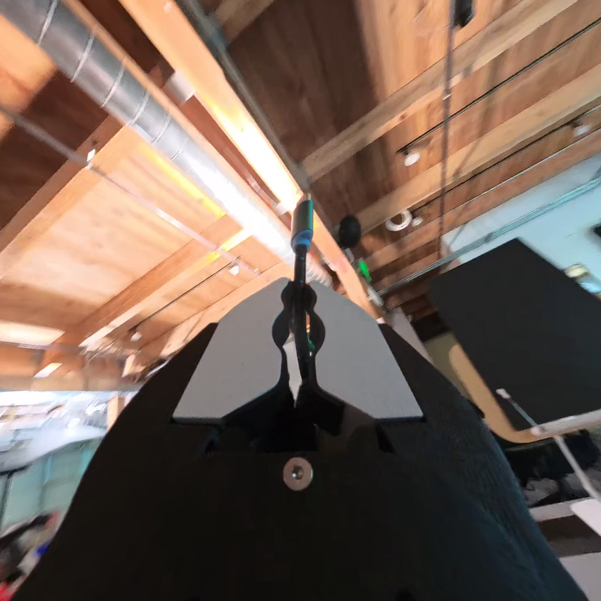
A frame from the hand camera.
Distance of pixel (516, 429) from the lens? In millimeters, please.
517 millimeters.
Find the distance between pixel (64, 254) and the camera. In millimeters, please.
2742 millimeters.
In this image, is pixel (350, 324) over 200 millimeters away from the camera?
Nope.
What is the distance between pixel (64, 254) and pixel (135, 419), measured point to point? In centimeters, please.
371.8 centimeters.
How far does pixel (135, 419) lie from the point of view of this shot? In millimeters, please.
63 millimeters.
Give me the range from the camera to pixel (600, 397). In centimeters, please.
47.3 centimeters.
